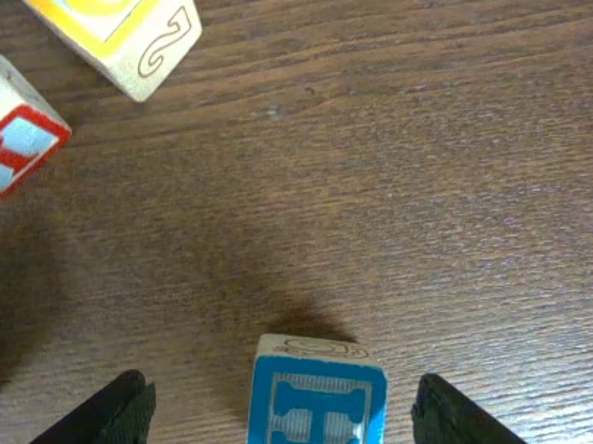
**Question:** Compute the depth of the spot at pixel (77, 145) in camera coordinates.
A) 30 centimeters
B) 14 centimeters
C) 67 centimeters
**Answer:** B)

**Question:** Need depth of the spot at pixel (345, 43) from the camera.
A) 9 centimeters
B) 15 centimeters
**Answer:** B)

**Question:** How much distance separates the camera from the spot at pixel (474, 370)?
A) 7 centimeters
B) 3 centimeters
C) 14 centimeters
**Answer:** C)

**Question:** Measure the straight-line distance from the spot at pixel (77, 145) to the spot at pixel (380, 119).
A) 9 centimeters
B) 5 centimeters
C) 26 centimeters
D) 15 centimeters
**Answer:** A)

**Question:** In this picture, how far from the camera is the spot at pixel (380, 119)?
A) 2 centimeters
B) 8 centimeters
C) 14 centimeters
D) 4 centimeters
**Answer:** C)

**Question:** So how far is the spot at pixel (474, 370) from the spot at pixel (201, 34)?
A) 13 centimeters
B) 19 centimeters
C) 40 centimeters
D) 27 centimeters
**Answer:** A)

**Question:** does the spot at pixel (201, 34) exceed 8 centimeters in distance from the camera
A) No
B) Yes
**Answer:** B)

